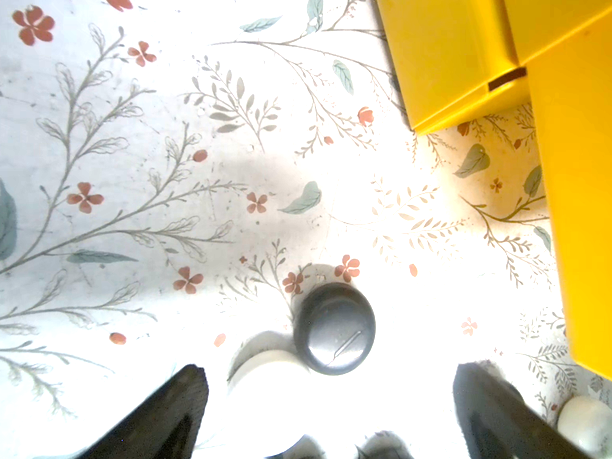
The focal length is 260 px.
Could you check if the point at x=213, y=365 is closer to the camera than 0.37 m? yes
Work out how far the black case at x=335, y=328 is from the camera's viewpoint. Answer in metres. 0.145 m
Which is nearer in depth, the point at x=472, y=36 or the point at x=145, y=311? the point at x=472, y=36
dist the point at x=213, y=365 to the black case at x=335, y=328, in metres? 0.071 m
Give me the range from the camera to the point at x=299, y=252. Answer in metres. 0.161 m
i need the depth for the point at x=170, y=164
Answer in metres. 0.148 m
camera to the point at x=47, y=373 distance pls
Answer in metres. 0.139 m
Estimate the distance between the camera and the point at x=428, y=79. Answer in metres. 0.138 m
